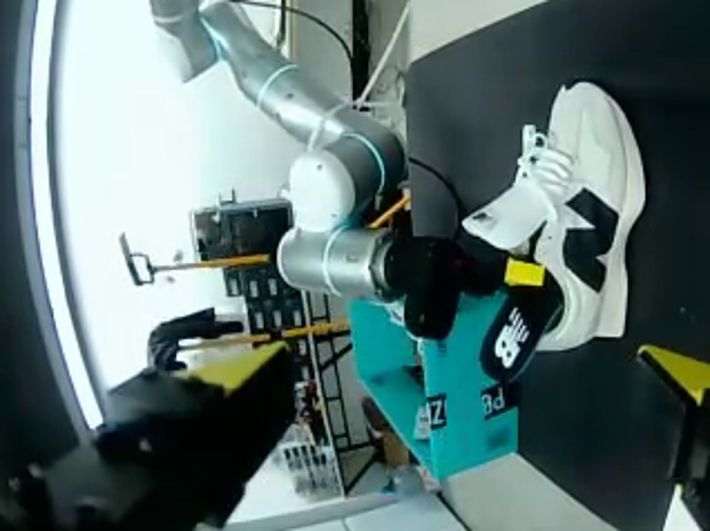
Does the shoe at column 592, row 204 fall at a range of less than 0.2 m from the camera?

No.

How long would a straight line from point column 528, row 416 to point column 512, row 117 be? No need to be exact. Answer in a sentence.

A string stretched from point column 528, row 416 to point column 512, row 117 would measure 0.5 m.

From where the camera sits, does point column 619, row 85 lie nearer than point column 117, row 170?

Yes.

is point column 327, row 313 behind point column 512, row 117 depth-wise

Yes.

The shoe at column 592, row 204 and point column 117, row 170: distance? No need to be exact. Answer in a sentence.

Between the shoe at column 592, row 204 and point column 117, row 170, the distance is 3.3 m.

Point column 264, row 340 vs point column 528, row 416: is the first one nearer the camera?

No.

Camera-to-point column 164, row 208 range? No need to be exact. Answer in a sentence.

The camera is separated from point column 164, row 208 by 3.2 m.

